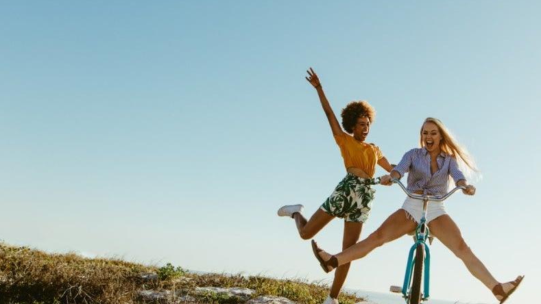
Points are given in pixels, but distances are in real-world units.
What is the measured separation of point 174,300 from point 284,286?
2824 millimetres

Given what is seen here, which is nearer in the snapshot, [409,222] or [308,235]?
[409,222]

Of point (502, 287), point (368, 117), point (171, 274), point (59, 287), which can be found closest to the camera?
point (502, 287)

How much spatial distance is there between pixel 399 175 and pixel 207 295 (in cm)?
440

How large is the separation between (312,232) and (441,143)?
2.17 meters

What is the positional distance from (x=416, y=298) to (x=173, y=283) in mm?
5549

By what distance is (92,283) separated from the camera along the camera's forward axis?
848 centimetres

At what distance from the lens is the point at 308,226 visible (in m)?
7.00

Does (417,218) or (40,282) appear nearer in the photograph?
(417,218)

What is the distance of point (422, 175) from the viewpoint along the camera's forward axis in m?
5.89

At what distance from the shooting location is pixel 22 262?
9.47 meters

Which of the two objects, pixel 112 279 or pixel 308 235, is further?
pixel 112 279

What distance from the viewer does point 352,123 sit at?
693 centimetres

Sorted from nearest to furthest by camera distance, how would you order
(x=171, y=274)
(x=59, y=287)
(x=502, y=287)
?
(x=502, y=287) < (x=59, y=287) < (x=171, y=274)

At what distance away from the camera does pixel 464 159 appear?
591 centimetres

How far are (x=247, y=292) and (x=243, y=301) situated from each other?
672 millimetres

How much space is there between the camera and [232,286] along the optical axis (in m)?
10.0

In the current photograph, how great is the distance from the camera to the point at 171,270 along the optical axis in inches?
409

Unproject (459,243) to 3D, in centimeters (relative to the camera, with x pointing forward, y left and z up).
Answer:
(550, -211, -103)

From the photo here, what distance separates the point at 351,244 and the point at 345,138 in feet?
4.64

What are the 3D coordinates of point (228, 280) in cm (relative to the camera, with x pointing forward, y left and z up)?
(1043, 84, -263)

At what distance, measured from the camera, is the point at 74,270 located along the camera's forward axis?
8920 millimetres

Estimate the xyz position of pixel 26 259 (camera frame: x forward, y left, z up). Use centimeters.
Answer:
(980, 451, -200)
